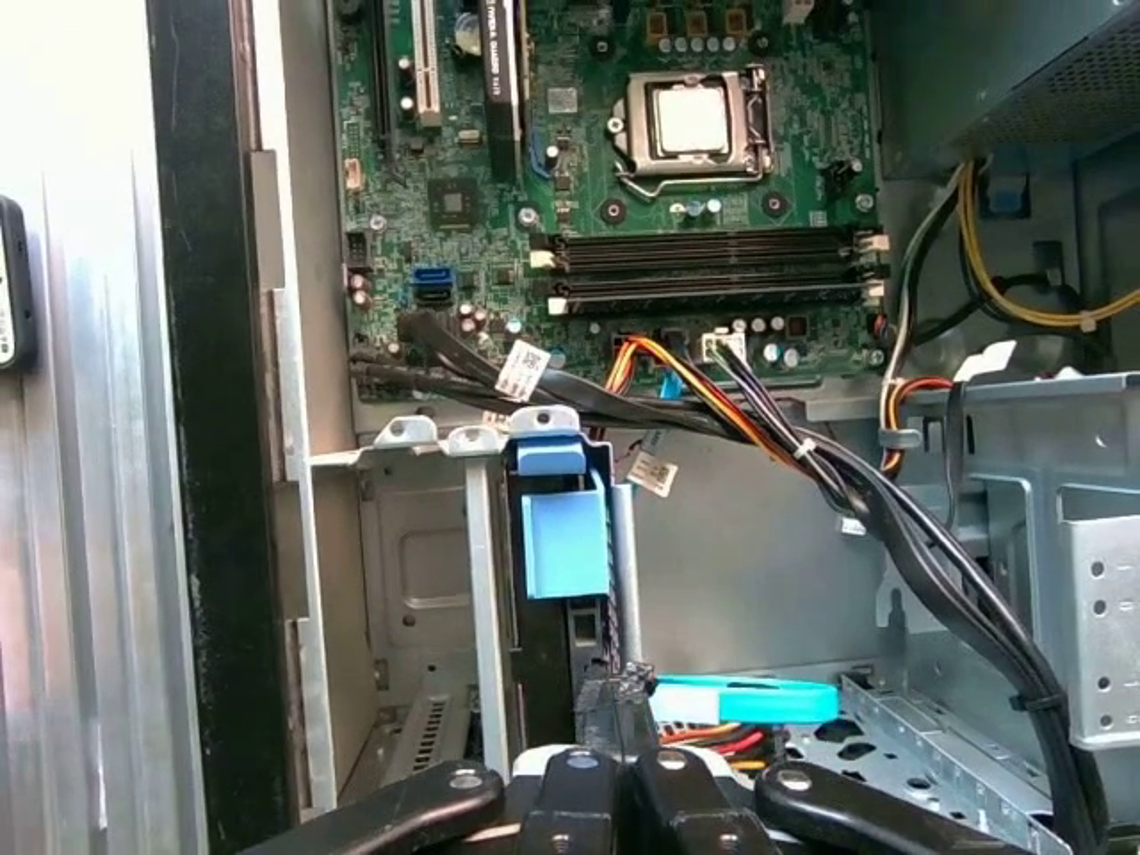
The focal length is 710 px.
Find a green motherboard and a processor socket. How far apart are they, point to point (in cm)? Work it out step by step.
Green motherboard: pixel (430, 203), depth: about 31.0 cm
Processor socket: pixel (683, 129), depth: about 31.5 cm
Offset in the image plane: about 11.8 cm
Depth offset = 31.5 - 31.0 = 0.5 cm
Total distance = sqrt(offset in the image plane^2 + depth offset^2) = sqrt(11.8^2 + 0.5^2) = 11.8 cm
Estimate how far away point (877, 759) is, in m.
0.267
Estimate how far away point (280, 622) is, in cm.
15.6
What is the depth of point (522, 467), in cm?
17.2
